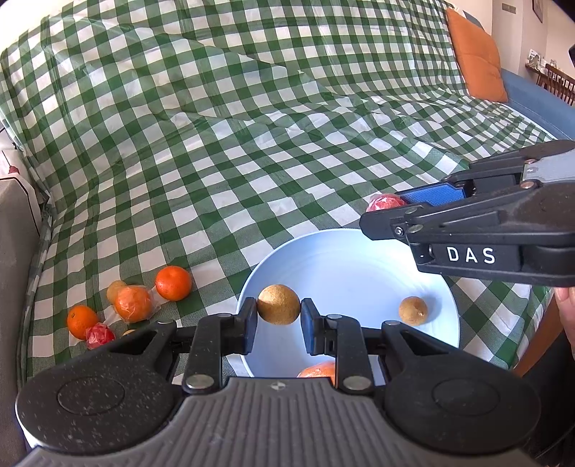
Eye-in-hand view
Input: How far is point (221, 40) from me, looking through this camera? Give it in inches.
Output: 17.0 inches
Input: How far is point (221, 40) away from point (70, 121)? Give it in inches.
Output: 13.6 inches
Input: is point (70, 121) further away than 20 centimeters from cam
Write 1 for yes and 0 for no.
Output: 1
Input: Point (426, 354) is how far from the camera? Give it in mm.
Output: 73 millimeters
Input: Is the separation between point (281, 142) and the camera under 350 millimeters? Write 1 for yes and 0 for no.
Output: 0
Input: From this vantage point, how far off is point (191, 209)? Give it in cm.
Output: 36.1 centimeters
